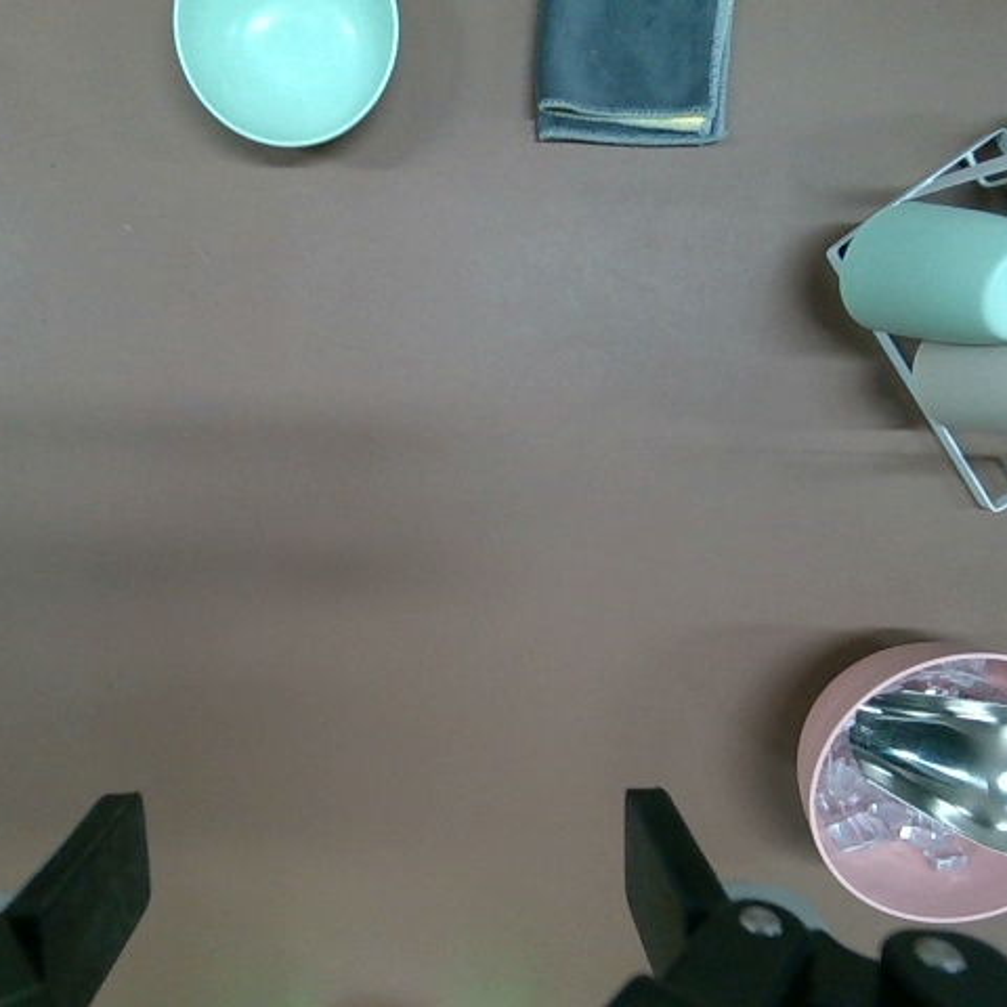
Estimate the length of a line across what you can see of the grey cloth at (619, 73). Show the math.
True size ~ 12.3 cm
Edges: (536, 73), (726, 73)
Size in the image = 726 - 536 = 190 px
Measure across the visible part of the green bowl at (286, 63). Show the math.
True size ~ 12.9 cm
Edges: (183, 74), (391, 74)
Size in the image = 391 - 183 = 208 px
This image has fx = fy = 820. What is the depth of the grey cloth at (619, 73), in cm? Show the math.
Distance = focal length * true size / size in the image = 820 * 12.3 / 190 = 53.1 cm
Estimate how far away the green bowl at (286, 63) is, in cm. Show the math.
Distance = focal length * true size / size in the image = 820 * 12.9 / 208 = 50.9 cm
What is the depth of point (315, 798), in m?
0.64
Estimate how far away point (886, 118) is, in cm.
52.9
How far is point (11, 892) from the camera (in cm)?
66.5
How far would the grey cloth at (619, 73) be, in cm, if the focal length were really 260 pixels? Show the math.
Distance = focal length * true size / size in the image = 260 * 12.3 / 190 = 16.8 cm
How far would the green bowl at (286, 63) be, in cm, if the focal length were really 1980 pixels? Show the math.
Distance = focal length * true size / size in the image = 1980 * 12.9 / 208 = 122.8 cm
